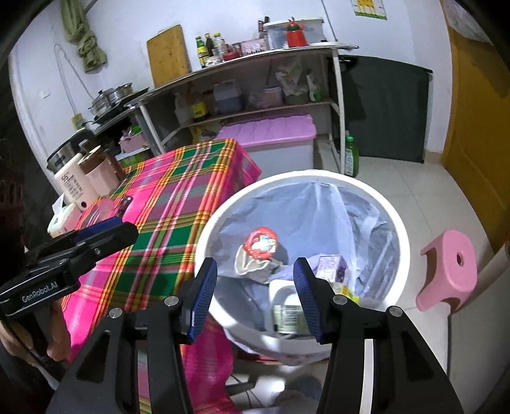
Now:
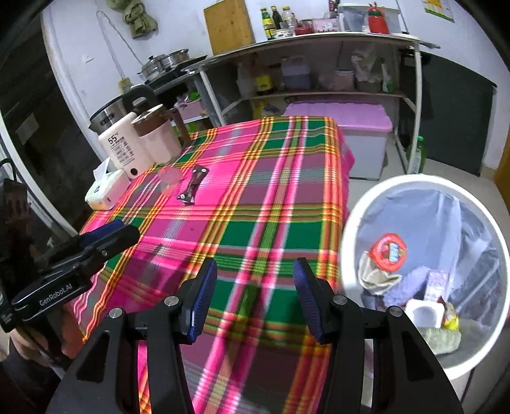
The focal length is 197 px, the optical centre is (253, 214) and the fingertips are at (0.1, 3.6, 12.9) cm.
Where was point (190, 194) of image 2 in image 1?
[118, 217]
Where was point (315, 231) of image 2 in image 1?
[186, 232]
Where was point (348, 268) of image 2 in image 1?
[199, 257]
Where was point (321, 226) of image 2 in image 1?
[191, 228]
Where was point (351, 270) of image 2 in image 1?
[201, 256]
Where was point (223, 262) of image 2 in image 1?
[131, 261]
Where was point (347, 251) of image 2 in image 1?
[201, 245]
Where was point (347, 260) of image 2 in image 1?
[200, 251]
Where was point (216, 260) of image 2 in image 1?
[128, 261]
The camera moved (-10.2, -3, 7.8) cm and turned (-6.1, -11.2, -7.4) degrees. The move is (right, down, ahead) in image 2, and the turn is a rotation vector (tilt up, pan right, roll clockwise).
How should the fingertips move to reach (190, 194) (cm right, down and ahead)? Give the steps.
Match in image 1: (118, 217)
Lens distortion: too large to triangulate
Depth: about 29.2 cm
Right of the camera: about -9.7 cm
Down from the camera: about -3.2 cm
From the fingertips = (right, down, depth) - fingertips = (-9.7, -3.2, 29.2) - (0.1, 3.6, 12.9) = (-9.8, -6.8, 16.3) cm
Between the fingers? no
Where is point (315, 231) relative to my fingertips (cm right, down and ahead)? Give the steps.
Match in image 1: (186, 232)
Lens distortion: small
With the camera's turn undone = (186, 232) rotated by (6.1, 11.2, 7.4) degrees = (226, 205)
Parallax in x = 226 - 315 = -89 px
Pixels from centre = 226 - 253 = -27 px
Depth = (focal length * move right - pixels from centre * move ahead) / parallax = (197 * (-10.2) - (-27) * 7.8) / (-89) = (-2009.4 - (-210.6)) / (-89) = -1798.8 / (-89) = 20.2 cm
Right of the camera: about 6.6 cm
Down from the camera: about 1.8 cm
From the fingertips = (right, down, depth) - fingertips = (6.6, 1.8, 20.2) - (0.1, 3.6, 12.9) = (6.5, -1.8, 7.3) cm
Between the fingers? no
